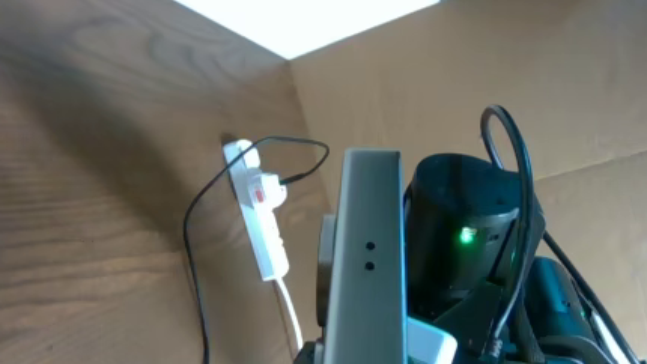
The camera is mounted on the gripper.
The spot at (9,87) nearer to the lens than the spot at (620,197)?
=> Yes
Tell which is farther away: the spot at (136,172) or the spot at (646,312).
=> The spot at (646,312)
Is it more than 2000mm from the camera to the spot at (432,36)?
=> No
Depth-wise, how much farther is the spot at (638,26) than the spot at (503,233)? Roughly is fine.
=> 656mm
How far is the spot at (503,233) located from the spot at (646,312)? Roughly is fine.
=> 885mm
